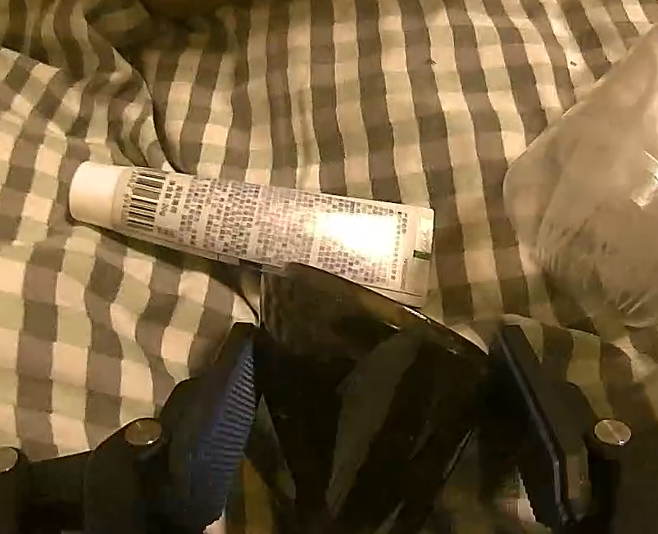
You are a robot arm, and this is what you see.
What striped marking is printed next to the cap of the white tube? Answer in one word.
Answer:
Barcode
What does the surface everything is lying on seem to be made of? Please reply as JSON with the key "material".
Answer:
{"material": "fabric"}
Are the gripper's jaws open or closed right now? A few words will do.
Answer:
Open, jaws spread apart
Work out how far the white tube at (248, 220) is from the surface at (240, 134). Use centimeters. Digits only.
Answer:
5.6
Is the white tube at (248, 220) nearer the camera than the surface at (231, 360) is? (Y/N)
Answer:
N
